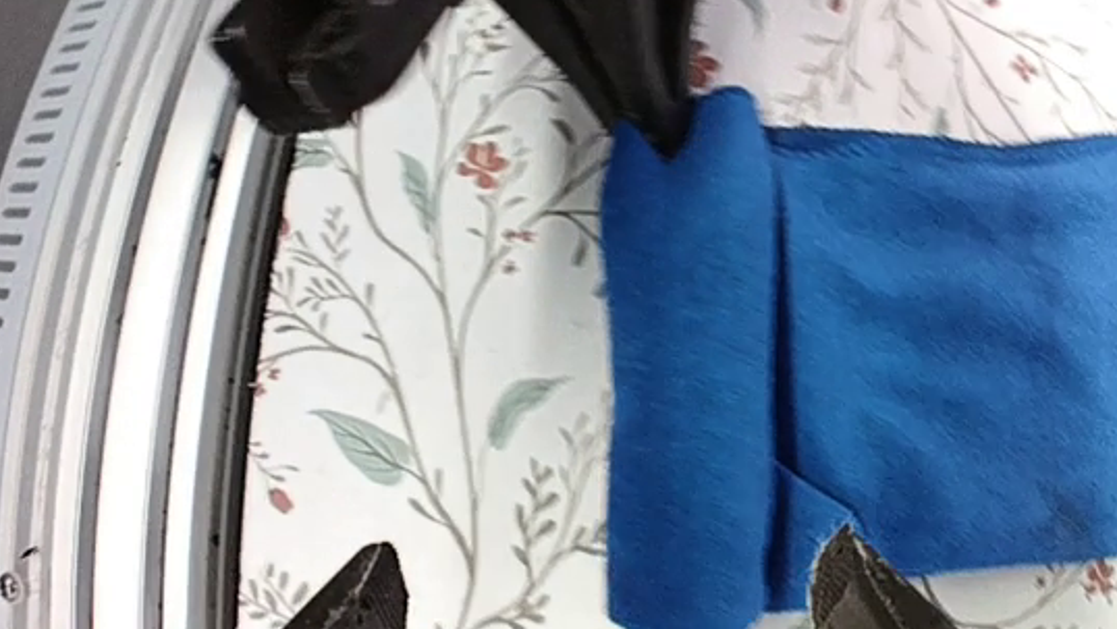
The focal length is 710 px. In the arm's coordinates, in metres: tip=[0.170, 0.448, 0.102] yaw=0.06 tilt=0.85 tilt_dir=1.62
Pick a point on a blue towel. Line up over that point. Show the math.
Blue towel: at (1001, 374)
Going straight down, the gripper lands at: (607, 548)
Error right in the picture ≈ 0.119 m
Error up in the picture ≈ 0.038 m
Picture right, in the arm's axes = (cos(yaw), sin(yaw)) = (cos(0.06), sin(0.06)) = (0.998, 0.060)
Picture up, in the arm's axes = (-sin(yaw), cos(yaw)) = (-0.060, 0.998)
Move = error right * picture right + error up * picture up = 0.119 * (0.998, 0.060) + 0.038 * (-0.060, 0.998) = (0.116, 0.045) m
New position = tip + move = (0.170, 0.448) + (0.116, 0.045) = (0.286, 0.493) m
Length of the move = sqrt(0.116^2 + 0.045^2) = 0.124 m
Lined up already (within 0.02 m)? 0.124 >= 0.02, so no
